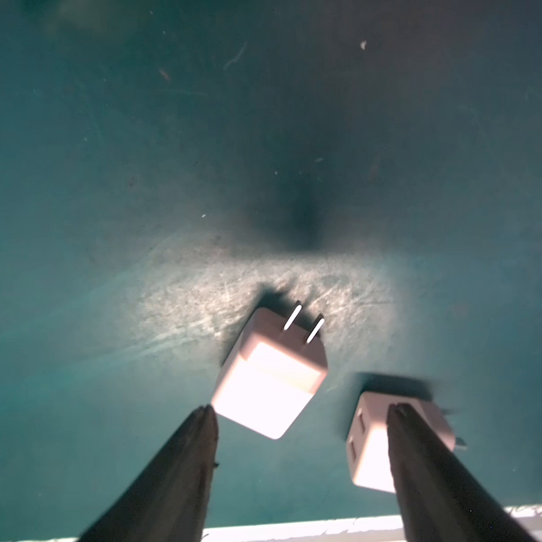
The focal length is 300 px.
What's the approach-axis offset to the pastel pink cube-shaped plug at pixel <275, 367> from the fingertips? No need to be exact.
around 4 centimeters
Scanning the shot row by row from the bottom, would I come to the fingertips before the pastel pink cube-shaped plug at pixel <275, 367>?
yes
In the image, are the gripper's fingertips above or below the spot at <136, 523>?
above
